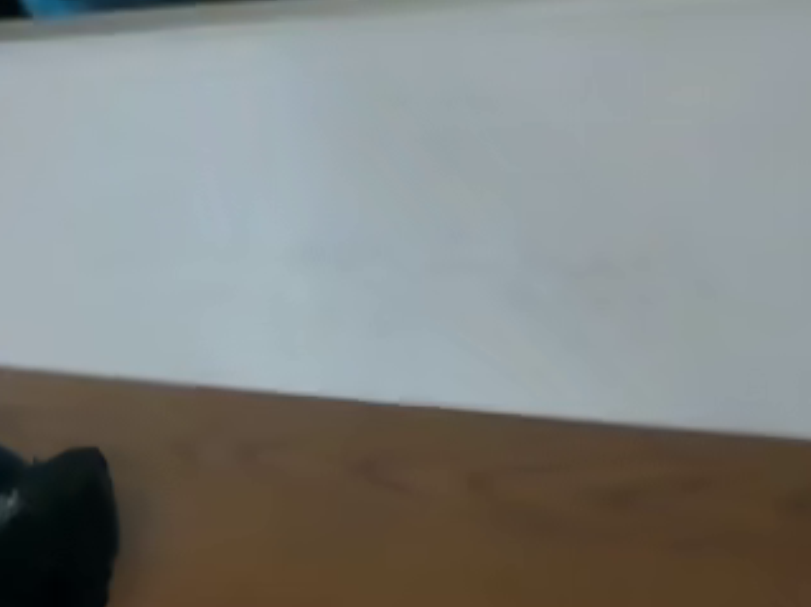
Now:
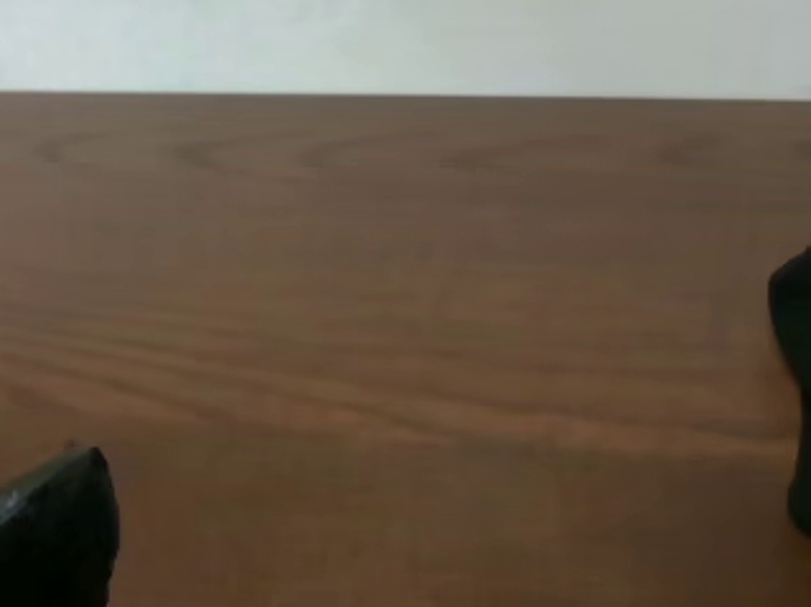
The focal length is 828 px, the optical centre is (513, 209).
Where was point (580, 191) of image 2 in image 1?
[709, 544]
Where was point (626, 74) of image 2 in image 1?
[750, 420]
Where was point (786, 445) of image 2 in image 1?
out of view
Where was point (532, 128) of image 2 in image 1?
[665, 467]
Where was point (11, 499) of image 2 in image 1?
on the gripper
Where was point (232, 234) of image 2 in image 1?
[408, 563]
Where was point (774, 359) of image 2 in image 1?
out of view
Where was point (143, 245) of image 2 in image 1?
[335, 566]
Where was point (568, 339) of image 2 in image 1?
out of view
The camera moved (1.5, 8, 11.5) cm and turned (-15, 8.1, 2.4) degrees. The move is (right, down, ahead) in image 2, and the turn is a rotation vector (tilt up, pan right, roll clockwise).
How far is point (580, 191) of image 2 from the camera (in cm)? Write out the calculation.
In image 1: (709, 544)
Lens distortion: small
With the camera's turn undone = (709, 544) rotated by (15, -8.1, -2.4) degrees = (588, 301)
Parallax in y = 301 - 191 = 110 px
Pixels from centre = 301 - 209 = 92 px
Depth = (focal length * move down - pixels from centre * move ahead) / parallax = (828 * 8 - 92 * 11.5) / 110 = (6624 - 1058) / 110 = 5566 / 110 = 50.6 cm
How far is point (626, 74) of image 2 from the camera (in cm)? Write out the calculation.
In image 1: (750, 420)
Lens distortion: small
With the camera's turn undone = (750, 420) rotated by (15, -8.1, -2.4) degrees = (626, 189)
Parallax in y = 189 - 74 = 115 px
Pixels from centre = 189 - 209 = -20 px
Depth = (focal length * move down - pixels from centre * move ahead) / parallax = (828 * 8 - (-20) * 11.5) / 115 = (6624 - (-230)) / 115 = 6854 / 115 = 59.6 cm
